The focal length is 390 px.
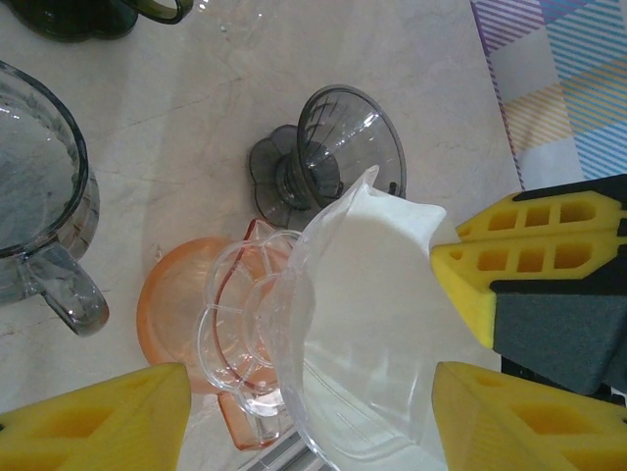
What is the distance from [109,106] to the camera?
0.251 metres

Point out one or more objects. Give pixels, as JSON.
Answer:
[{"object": "white filter", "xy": [382, 294]}]

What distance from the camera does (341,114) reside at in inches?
11.50

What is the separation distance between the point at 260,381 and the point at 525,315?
0.127 m

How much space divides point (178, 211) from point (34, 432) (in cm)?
22.0

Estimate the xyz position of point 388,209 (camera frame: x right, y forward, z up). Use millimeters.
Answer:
(28, 134, 10)

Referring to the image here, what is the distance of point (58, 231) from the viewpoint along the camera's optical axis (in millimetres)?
148

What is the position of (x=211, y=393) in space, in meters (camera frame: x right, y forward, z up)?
(-0.067, 0.267, -0.109)

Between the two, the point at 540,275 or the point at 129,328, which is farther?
the point at 129,328

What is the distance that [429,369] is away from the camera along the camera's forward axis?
149 millimetres

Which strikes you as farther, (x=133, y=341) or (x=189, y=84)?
(x=189, y=84)

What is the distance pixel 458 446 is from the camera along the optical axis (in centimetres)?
8.0

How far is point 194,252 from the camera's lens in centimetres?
26.7

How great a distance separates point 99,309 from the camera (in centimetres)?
16.5

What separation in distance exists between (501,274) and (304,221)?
212mm

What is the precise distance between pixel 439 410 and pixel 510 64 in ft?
2.324

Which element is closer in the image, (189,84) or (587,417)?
(587,417)

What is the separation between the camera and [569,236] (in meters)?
0.120
